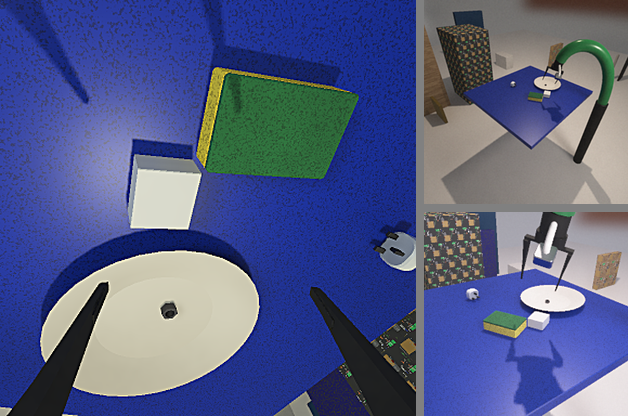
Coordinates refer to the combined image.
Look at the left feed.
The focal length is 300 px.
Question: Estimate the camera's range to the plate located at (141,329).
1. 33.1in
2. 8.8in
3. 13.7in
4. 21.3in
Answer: 3

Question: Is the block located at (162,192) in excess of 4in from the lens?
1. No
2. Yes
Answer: 2

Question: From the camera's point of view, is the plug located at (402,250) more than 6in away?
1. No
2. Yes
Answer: 2

